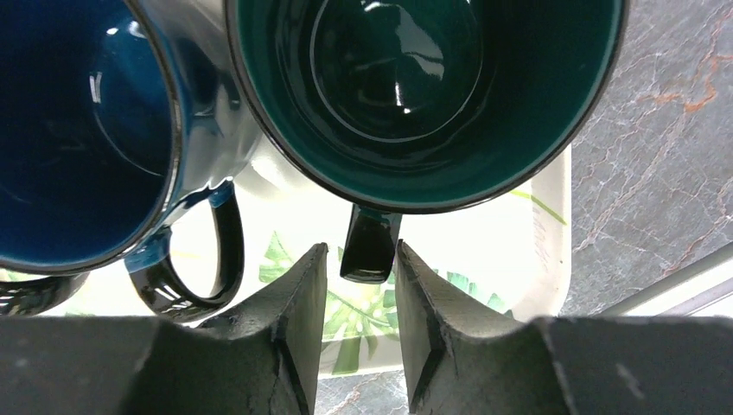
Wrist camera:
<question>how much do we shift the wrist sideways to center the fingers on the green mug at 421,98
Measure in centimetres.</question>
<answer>right: 2.4 cm</answer>
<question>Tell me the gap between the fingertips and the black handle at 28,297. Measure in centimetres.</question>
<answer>11.3 cm</answer>
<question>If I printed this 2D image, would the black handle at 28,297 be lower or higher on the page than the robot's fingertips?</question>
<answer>lower</answer>
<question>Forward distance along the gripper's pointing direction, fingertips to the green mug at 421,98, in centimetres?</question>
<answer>4.5 cm</answer>
